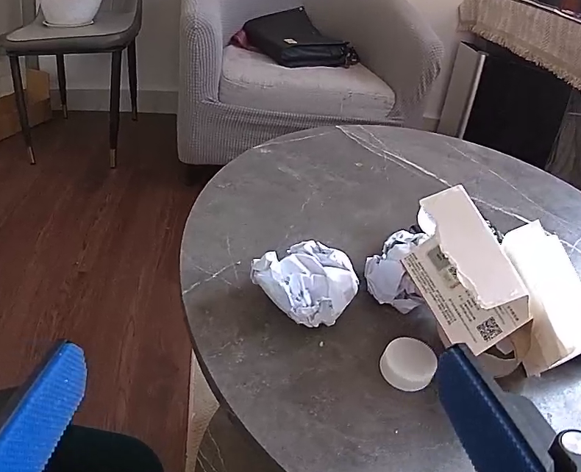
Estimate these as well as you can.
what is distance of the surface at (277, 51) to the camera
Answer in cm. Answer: 125.0cm from the camera.
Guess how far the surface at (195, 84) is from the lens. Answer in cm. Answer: Maybe 107.2cm.
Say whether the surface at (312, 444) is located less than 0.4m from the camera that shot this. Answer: yes
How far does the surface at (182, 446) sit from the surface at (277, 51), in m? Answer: About 1.070m apart.
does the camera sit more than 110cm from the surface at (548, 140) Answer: yes
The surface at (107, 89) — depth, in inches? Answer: The surface at (107, 89) sits about 65.5in away.
